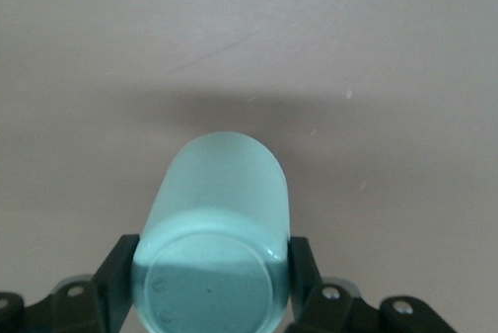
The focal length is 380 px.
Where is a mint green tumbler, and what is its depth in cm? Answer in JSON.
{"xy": [210, 268], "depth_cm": 12.7}
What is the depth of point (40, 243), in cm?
34.4
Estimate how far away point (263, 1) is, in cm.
30.5
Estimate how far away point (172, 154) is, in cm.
32.8
